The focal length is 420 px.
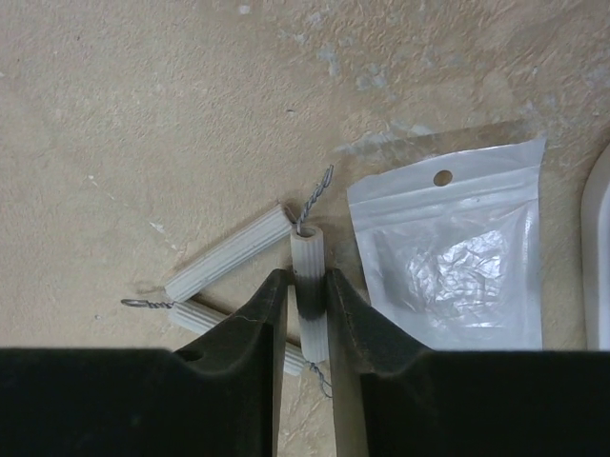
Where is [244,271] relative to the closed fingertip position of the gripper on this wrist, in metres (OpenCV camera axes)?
(-0.023, -0.002, 0.005)

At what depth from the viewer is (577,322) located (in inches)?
5.85

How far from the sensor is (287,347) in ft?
0.53

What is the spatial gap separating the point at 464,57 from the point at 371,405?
0.11 m

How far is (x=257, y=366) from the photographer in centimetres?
7.2

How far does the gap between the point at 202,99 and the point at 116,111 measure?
0.03 metres

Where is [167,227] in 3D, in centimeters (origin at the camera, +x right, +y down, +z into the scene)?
(-5.0, 0.0, 15.1)

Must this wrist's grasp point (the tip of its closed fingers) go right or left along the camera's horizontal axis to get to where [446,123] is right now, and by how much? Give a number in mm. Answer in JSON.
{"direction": "right", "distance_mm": 43}

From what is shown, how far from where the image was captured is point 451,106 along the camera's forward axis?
4.91 inches

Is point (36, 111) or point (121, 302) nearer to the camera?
point (36, 111)

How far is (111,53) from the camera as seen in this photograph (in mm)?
129

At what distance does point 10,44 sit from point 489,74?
0.15 meters

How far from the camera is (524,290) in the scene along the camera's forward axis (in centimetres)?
14.2

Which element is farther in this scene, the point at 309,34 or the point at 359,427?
the point at 309,34

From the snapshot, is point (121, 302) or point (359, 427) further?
point (121, 302)

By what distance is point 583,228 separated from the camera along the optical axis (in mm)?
133

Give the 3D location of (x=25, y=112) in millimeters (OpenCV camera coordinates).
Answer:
(-94, -39, 139)

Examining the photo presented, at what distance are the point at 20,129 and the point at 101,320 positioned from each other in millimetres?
79

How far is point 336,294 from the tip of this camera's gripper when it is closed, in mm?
34

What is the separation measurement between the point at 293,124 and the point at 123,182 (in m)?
0.06

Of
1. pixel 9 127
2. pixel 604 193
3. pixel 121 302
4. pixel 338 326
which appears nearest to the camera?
pixel 338 326

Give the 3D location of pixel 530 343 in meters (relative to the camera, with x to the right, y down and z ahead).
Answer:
(0.083, 0.043, 0.150)

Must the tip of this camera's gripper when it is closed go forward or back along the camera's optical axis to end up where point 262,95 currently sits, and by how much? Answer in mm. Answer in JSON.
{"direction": "back", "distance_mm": 20}

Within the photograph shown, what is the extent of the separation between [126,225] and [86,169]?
23mm

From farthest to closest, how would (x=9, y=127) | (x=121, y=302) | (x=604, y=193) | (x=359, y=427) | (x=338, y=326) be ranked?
(x=121, y=302) > (x=9, y=127) > (x=604, y=193) > (x=338, y=326) > (x=359, y=427)

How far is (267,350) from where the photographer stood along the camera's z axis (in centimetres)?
8.4

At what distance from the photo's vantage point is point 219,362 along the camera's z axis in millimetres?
70
